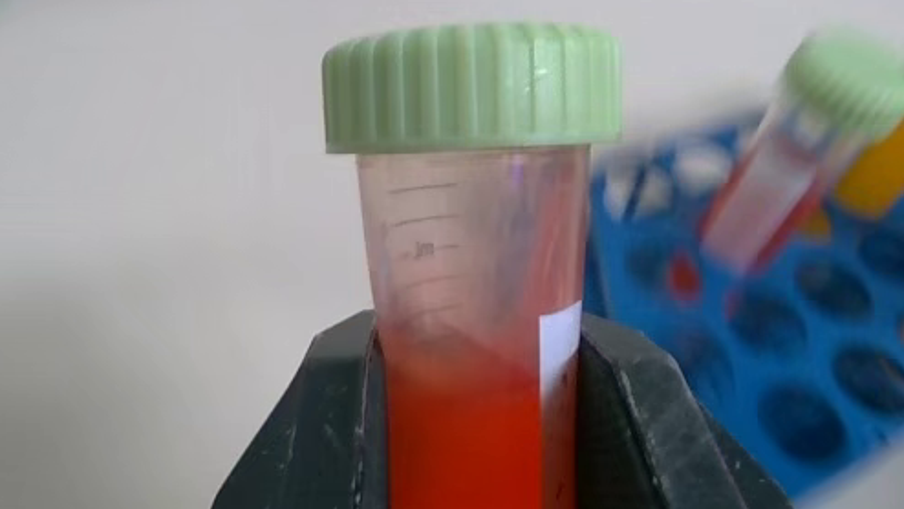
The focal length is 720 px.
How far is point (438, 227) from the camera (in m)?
0.076
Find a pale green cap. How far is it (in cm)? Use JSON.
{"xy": [482, 86], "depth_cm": 6.9}
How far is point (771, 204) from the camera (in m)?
0.224
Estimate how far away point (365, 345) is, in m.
0.085
